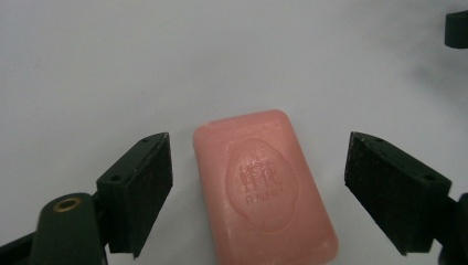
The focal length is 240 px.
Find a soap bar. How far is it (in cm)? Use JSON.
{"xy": [270, 223], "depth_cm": 10.3}
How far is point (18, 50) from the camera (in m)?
0.176
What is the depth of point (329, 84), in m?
0.173
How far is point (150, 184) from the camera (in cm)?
7.8
